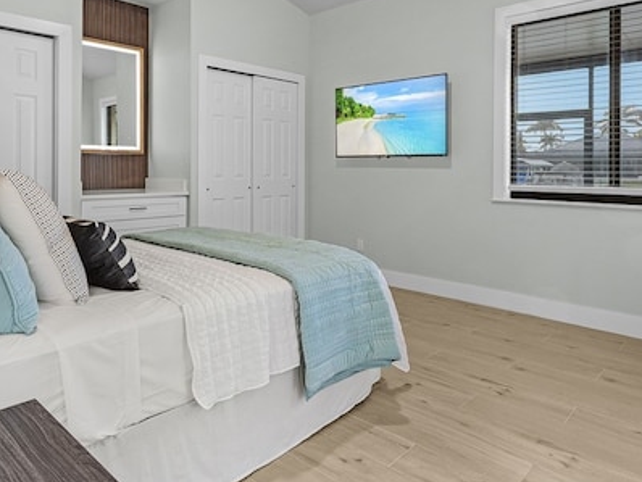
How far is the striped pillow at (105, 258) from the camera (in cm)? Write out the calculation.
Opposite edges: (64, 217), (137, 289)
Real size ≈ 37.9 cm
Size in the image = √((137 - 64)² + (289 - 217)²) = 103 px
Focal length ≈ 510 px
Distance from the camera = focal length · real size / size in the image = 510 · 37.9 / 103 = 187.7 cm
